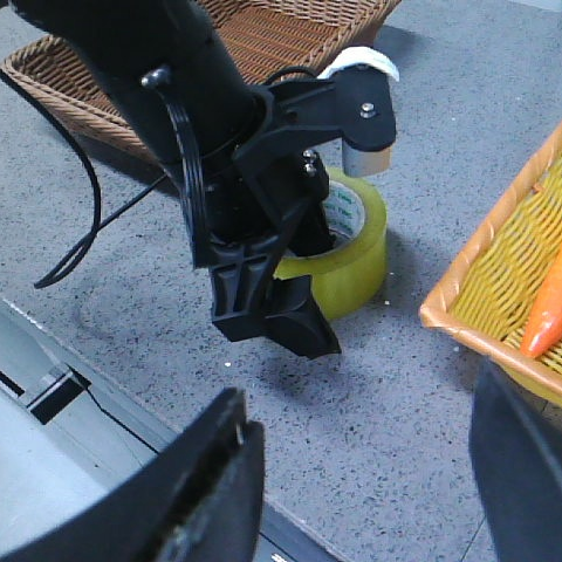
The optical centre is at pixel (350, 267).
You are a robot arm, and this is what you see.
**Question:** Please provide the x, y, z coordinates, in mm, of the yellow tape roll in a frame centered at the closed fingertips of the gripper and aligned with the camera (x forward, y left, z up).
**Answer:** (248, 5, 27)

